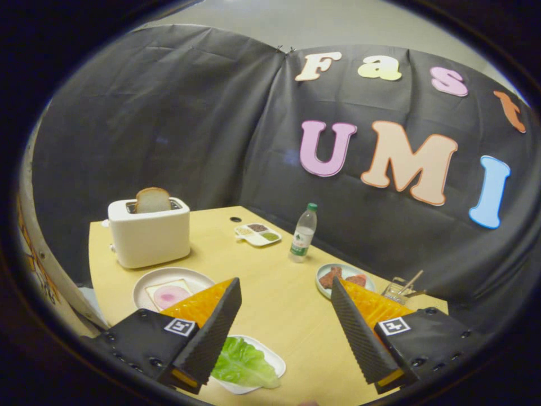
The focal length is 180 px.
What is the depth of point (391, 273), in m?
0.66
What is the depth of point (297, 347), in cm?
27.4
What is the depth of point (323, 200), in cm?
83.3
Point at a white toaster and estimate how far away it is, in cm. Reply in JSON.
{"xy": [150, 233], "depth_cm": 33.1}
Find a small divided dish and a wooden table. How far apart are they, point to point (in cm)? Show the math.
Small divided dish: at (257, 233), depth ≈ 72.0 cm
Wooden table: at (276, 304), depth ≈ 39.5 cm
Offset across the image ≈ 18.7 cm
Depth offset = 72.0 - 39.5 = 32.5 cm
Straight-line distance = √(offset across the image² + depth offset²) = √(18.7² + 32.5²) = 37.5 cm
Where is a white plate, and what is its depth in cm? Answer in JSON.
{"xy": [145, 281], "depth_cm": 27.9}
